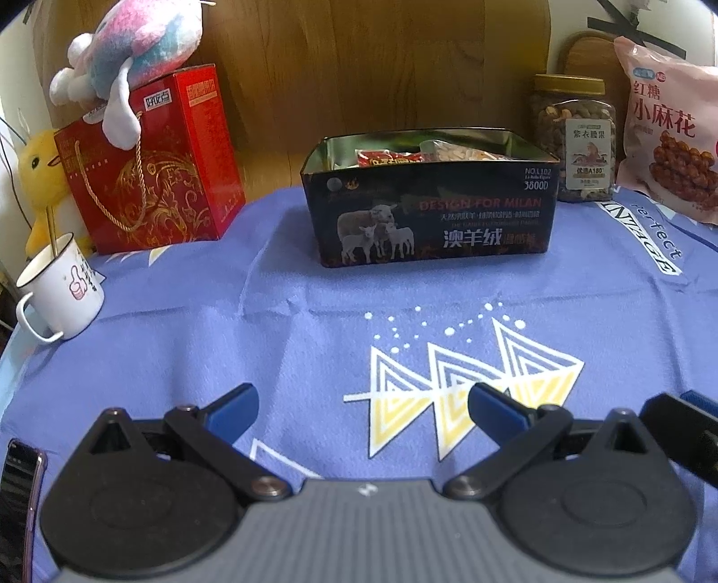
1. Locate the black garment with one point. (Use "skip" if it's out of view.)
skip
